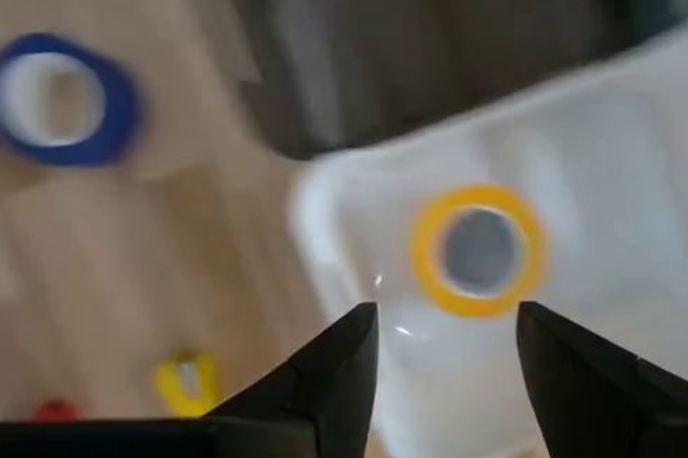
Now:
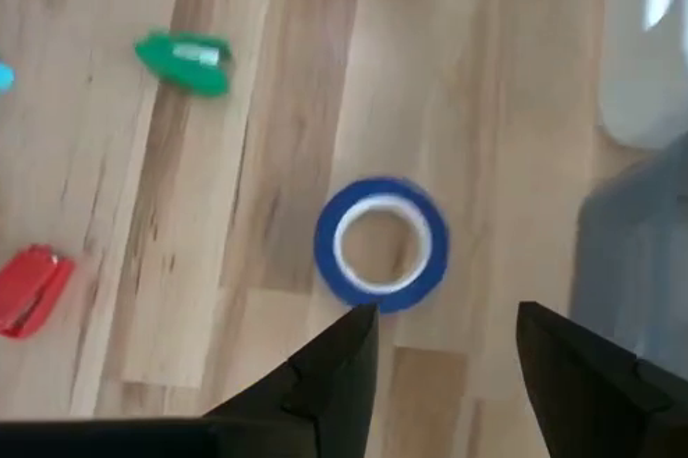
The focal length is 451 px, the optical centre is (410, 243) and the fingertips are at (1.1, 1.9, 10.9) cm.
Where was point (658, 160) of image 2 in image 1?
out of view
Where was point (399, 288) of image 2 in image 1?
[89, 136]
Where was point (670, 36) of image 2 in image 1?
out of view
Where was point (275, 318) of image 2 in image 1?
[34, 215]
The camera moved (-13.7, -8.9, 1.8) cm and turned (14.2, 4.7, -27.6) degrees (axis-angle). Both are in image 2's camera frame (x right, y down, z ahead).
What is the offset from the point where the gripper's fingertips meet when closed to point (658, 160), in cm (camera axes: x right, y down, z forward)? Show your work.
In image 1: out of view, so can't triangulate
Depth ≈ 17.8 cm
Right of the camera = (x - centre x) * depth / focal length = (658 - 410) * 17.8 / 451 = 9.8 cm
Down from the camera = (y - centre y) * depth / focal length = (160 - 243) * 17.8 / 451 = -3.3 cm
Offset = (right, down, depth) - fingertips = (9.8, -3.3, 17.8) - (1.1, 1.9, 10.9) = (8.7, -5.2, 6.9) cm
Would the fingertips close on that exact spot? no
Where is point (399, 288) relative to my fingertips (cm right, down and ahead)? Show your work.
In image 1: (89, 136)
Lens distortion: small
Corrected for the turn = (89, 136) rotated by (-14.2, -4.7, 27.6) degrees = (117, 101)
Shift in x = 117 - 399 = -282 px
Pixels from centre = 117 - 410 = -293 px
Depth = (focal length * move right - pixels from centre * move ahead) / shift = (451 * (-13.7) - (-293) * 1.8) / (-282) = (-6178.7 - (-527.4)) / (-282) = -5651.3 / (-282) = 20.0 cm
Right of the camera = (x - centre x) * depth / focal length = (399 - 410) * 20.0 / 451 = -0.5 cm
Down from the camera = (y - centre y) * depth / focal length = (288 - 243) * 20.0 / 451 = 2.0 cm
Offset = (right, down, depth) - fingertips = (-0.5, 2.0, 20.0) - (1.1, 1.9, 10.9) = (-1.6, 0.1, 9.1) cm
Would the fingertips close on that exact spot? no
